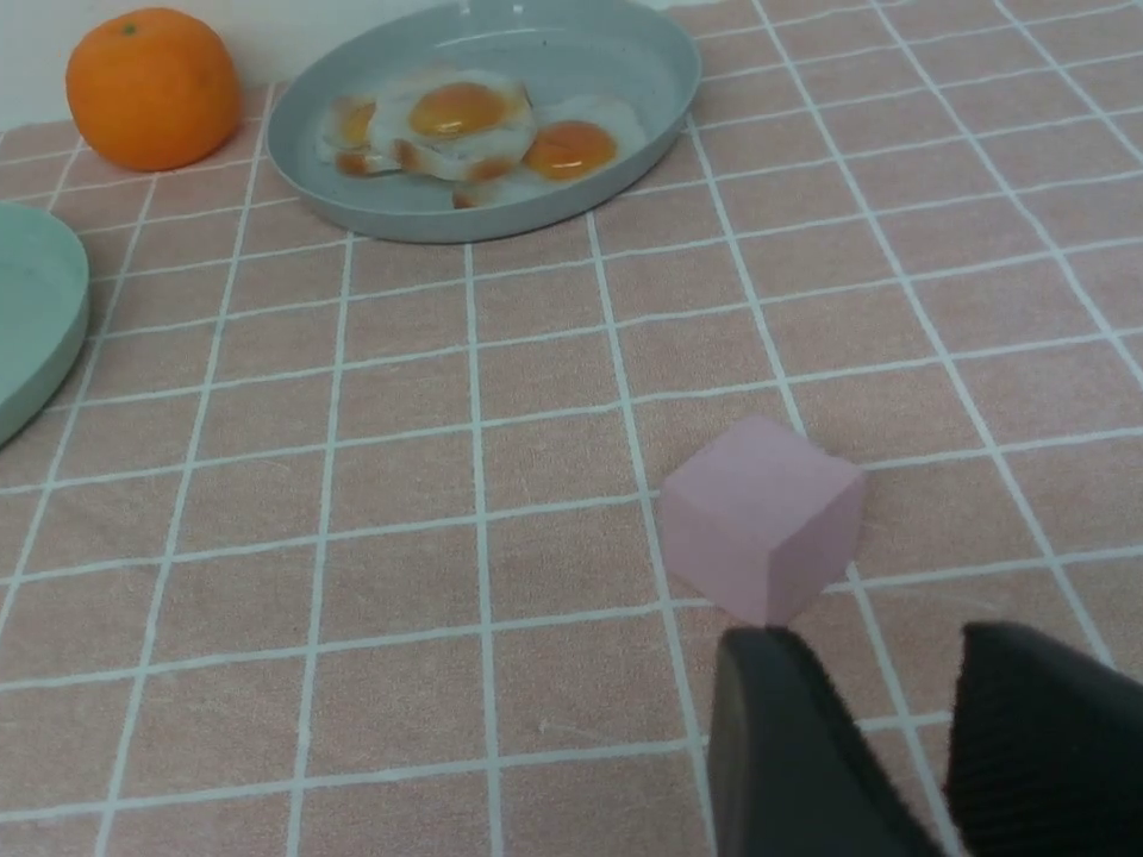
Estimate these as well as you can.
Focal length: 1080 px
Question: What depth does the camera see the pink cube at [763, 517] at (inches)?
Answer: 10.0

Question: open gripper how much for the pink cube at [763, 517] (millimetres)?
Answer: 53

